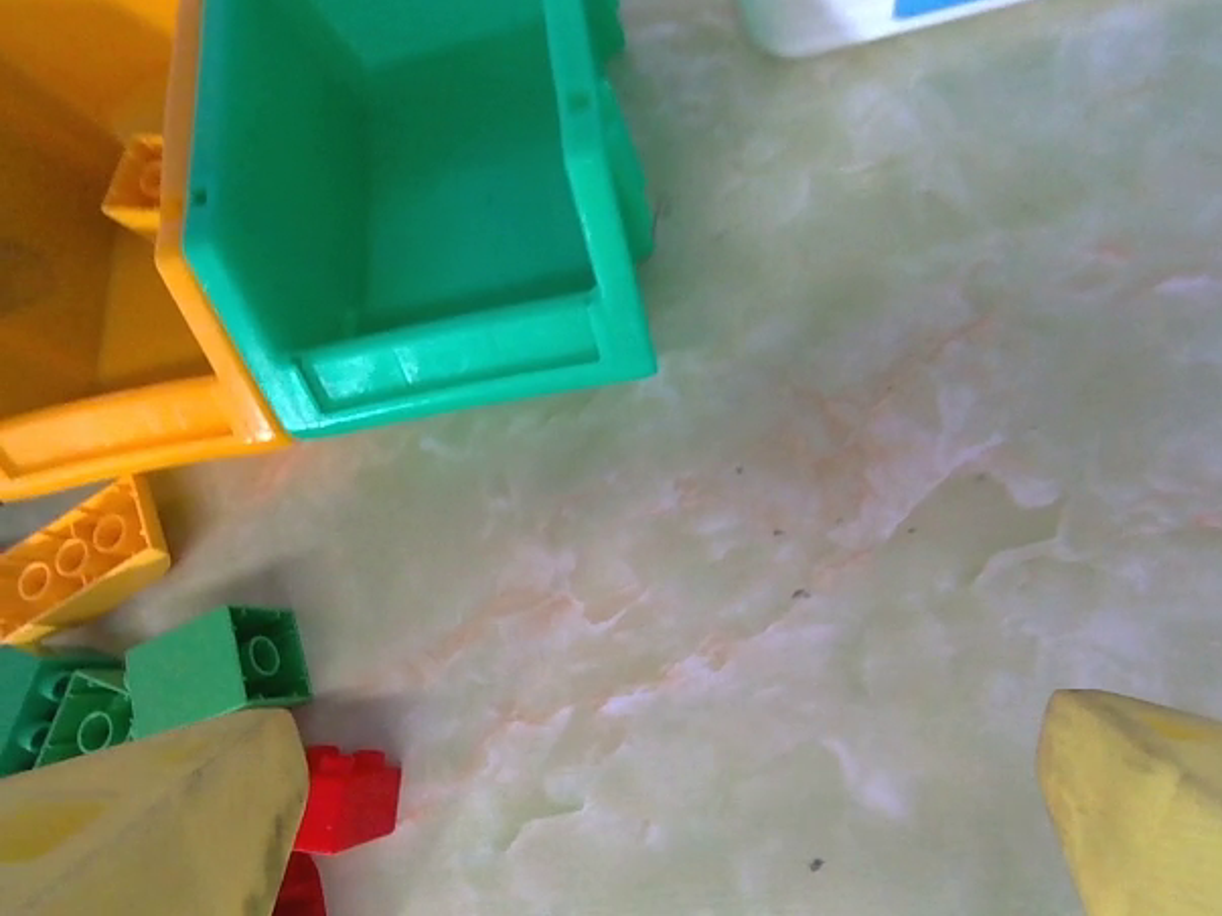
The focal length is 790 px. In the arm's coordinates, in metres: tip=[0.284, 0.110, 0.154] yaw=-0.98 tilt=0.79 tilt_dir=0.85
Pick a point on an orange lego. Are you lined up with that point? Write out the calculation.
Orange lego: pixel (102, 552)
Going straight down, the gripper lands at: (794, 711)
Gap right in the image ≈ -0.228 m
Gap up in the image ≈ 0.054 m
Image right, in the arm's axes = (cos(yaw), sin(yaw)) = (cos(-0.98), sin(-0.98)) = (0.557, -0.830)
Image up, in the arm's axes = (-sin(yaw), cos(yaw)) = (0.830, 0.557)
Move = gap right · image right + gap up · image up = -0.228 · (0.557, -0.830) + 0.054 · (0.830, 0.557) = (-0.082, 0.219) m
New position = tip + move = (0.284, 0.110) + (-0.082, 0.219) = (0.202, 0.329) m
Length of the move = √((-0.082)² + 0.219²) = 0.234 m
Lined up (within 0.02 m)? 0.234 ≥ 0.02, so no
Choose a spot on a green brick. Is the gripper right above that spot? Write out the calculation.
Green brick: pixel (232, 661)
Going straight down, the gripper lands at: (794, 711)
Gap right in the image ≈ -0.161 m
Gap up in the image ≈ 0.017 m
Image right, in the arm's axes = (cos(yaw), sin(yaw)) = (cos(-0.98), sin(-0.98)) = (0.557, -0.830)
Image up, in the arm's axes = (-sin(yaw), cos(yaw)) = (0.830, 0.557)
Move = gap right · image right + gap up · image up = -0.161 · (0.557, -0.830) + 0.017 · (0.830, 0.557) = (-0.076, 0.143) m
New position = tip + move = (0.284, 0.110) + (-0.076, 0.143) = (0.208, 0.253) m
Length of the move = √((-0.076)² + 0.143²) = 0.162 m
Lined up (within 0.02 m)? 0.162 ≥ 0.02, so no
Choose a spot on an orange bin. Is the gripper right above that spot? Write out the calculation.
Orange bin: pixel (118, 347)
Going straight down, the gripper lands at: (794, 711)
Gap right in the image ≈ -0.257 m
Gap up in the image ≈ 0.141 m
Image right, in the arm's axes = (cos(yaw), sin(yaw)) = (cos(-0.98), sin(-0.98)) = (0.557, -0.830)
Image up, in the arm's axes = (-sin(yaw), cos(yaw)) = (0.830, 0.557)
Move = gap right · image right + gap up · image up = -0.257 · (0.557, -0.830) + 0.141 · (0.830, 0.557) = (-0.026, 0.292) m
New position = tip + move = (0.284, 0.110) + (-0.026, 0.292) = (0.258, 0.402) m
Length of the move = √((-0.026)² + 0.292²) = 0.293 m
Lined up (within 0.02 m)? 0.293 ≥ 0.02, so no
